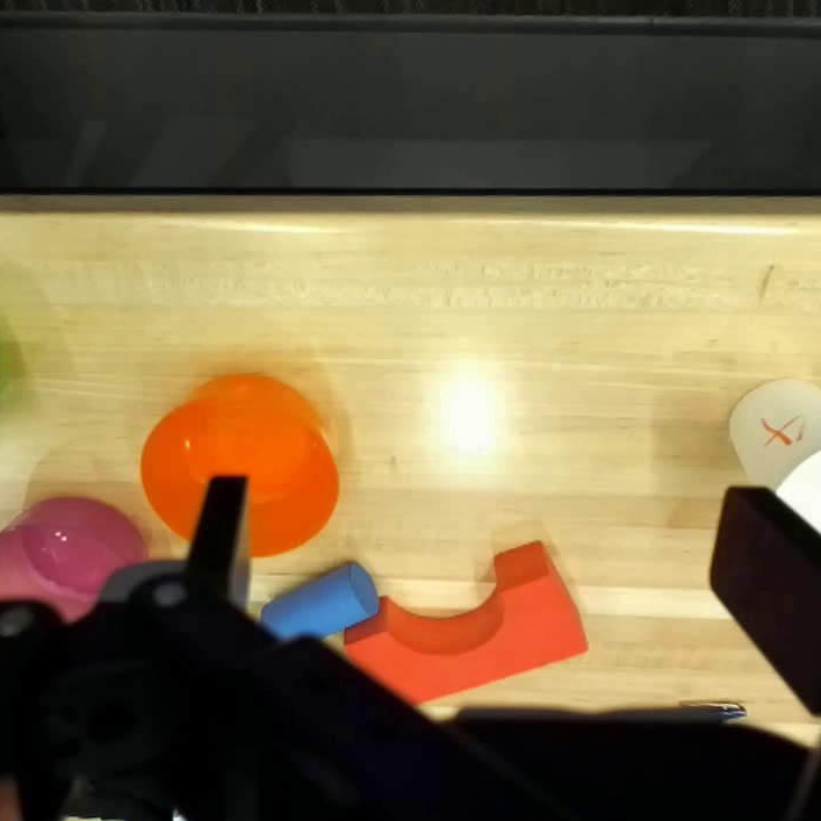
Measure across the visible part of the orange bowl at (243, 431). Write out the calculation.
Real size ≈ 11.0 cm
Edges: (186, 401), (302, 543)
Apparent size = √((302 - 186)² + (543 - 401)²) = 183 px
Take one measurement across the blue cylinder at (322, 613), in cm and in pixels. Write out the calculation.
Real size ≈ 3.8 cm
Edges: (307, 582), (332, 633)
Apparent size = √((332 - 307)² + (633 - 582)²) = 57 px
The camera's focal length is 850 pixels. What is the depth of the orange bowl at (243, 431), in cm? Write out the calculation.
Distance = focal length · real size / apparent size = 850 · 11.0 / 183 = 51.1 cm
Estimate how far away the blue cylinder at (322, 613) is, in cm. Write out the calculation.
Distance = focal length · real size / apparent size = 850 · 3.8 / 57 = 56.7 cm
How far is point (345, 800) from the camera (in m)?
0.078
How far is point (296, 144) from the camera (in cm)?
139.7
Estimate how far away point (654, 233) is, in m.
0.458
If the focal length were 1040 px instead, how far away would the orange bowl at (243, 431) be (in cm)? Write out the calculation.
Distance = focal length · real size / apparent size = 1040 · 11.0 / 183 = 62.5 cm
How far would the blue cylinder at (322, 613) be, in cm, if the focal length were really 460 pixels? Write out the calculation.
Distance = focal length · real size / apparent size = 460 · 3.8 / 57 = 30.7 cm
